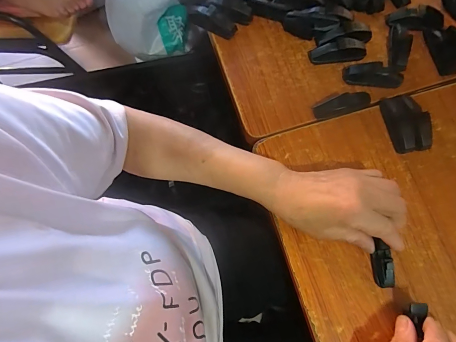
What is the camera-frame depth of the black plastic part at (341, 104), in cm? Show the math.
Edges: (312, 112), (370, 96)
Actual span across the view ~ 7.6 cm
Span in the image = sqrt((370 - 312)**2 + (112 - 96)**2) = 60 px
Focal length ~ 280 px
Distance from the camera = focal length * actual span / span in the image = 280 * 7.6 / 60 = 35.5 cm
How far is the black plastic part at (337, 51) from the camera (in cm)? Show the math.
Edges: (308, 55), (366, 46)
Actual span across the view ~ 7.8 cm
Span in the image = sqrt((366 - 308)**2 + (55 - 46)**2) = 59 px
Distance from the camera = focal length * actual span / span in the image = 280 * 7.8 / 59 = 37.0 cm
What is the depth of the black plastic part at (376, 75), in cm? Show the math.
Edges: (342, 71), (403, 77)
Actual span across the view ~ 8.0 cm
Span in the image = sqrt((403 - 342)**2 + (77 - 71)**2) = 61 px
Distance from the camera = focal length * actual span / span in the image = 280 * 8.0 / 61 = 36.7 cm
